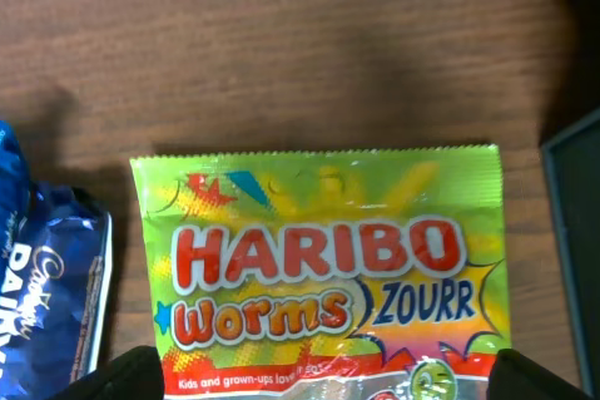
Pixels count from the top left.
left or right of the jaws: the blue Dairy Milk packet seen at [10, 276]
left
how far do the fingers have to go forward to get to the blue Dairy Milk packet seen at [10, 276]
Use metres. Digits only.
0.047
